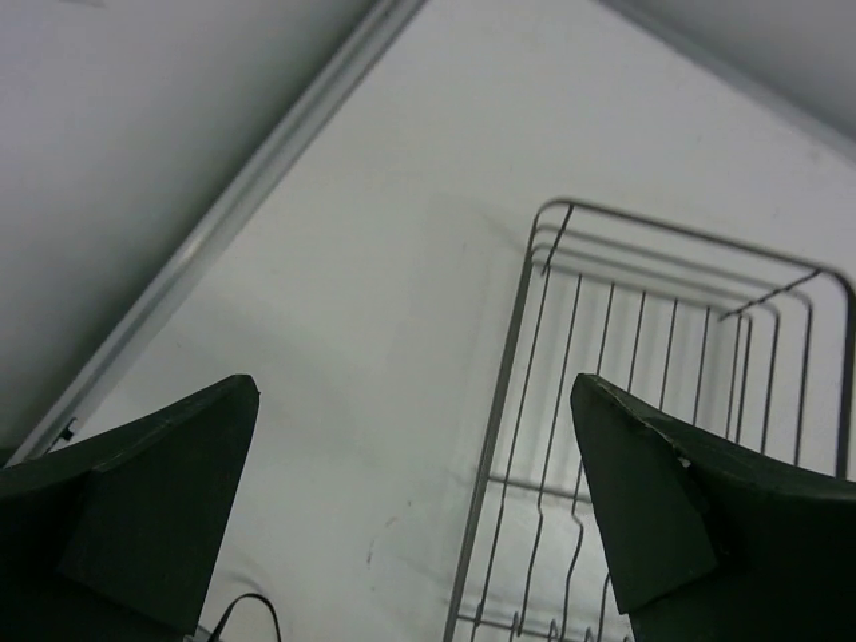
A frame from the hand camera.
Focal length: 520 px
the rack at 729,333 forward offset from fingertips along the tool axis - 21.8 centimetres
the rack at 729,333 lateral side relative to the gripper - right
